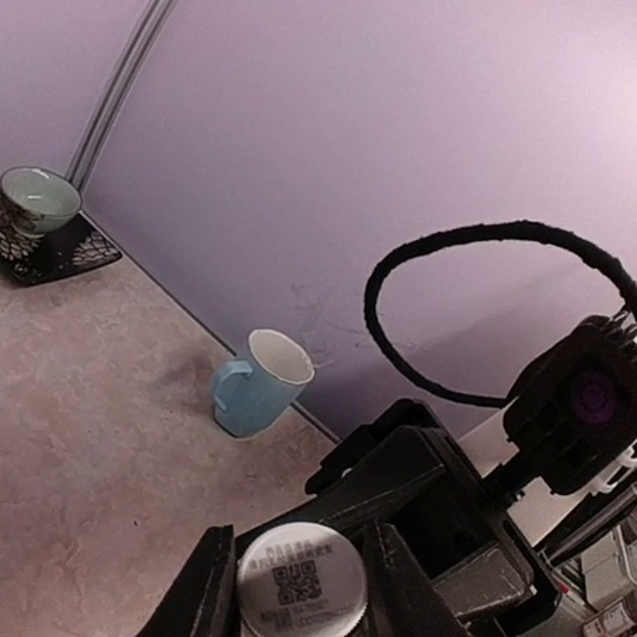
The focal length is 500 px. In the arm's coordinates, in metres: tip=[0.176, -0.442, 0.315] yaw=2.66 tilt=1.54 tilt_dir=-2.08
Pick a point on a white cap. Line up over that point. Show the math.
White cap: at (302, 577)
Spot straight below the gripper: (299, 546)
Offset right in the picture ≈ -0.002 m
Offset up in the picture ≈ -0.011 m
Picture right, in the arm's axes = (cos(yaw), sin(yaw)) = (cos(2.66), sin(2.66)) = (-0.886, 0.463)
Picture up, in the arm's axes = (-sin(yaw), cos(yaw)) = (-0.463, -0.886)
Move = offset right × picture right + offset up × picture up = -0.002 × (-0.886, 0.463) + (-0.011) × (-0.463, -0.886) = (0.007, 0.009) m
Target = tip + move = (0.176, -0.442) + (0.007, 0.009) = (0.183, -0.433) m
Distance to move = √(0.007² + 0.009²) = 0.011 m
Lined up before the move (within 0.02 m)? 0.011 < 0.02, so yes
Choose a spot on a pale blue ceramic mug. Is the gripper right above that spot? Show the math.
Pale blue ceramic mug: at (253, 387)
Spot straight below the gripper: (299, 546)
Offset right in the picture ≈ 0.090 m, after correcting for the viewing angle (in raw pixels, the point is left of the landing spot)
Offset up in the picture ≈ 0.346 m
Picture right, in the arm's axes = (cos(yaw), sin(yaw)) = (cos(2.66), sin(2.66)) = (-0.886, 0.463)
Picture up, in the arm's axes = (-sin(yaw), cos(yaw)) = (-0.463, -0.886)
Move = offset right × picture right + offset up × picture up = 0.090 × (-0.886, 0.463) + 0.346 × (-0.463, -0.886) = (-0.240, -0.265) m
Target = tip + move = (0.176, -0.442) + (-0.240, -0.265) = (-0.064, -0.707) m
Distance to move = √((-0.240)² + (-0.265)²) = 0.358 m
Lined up (within 0.02 m)? 0.358 ≥ 0.02, so no
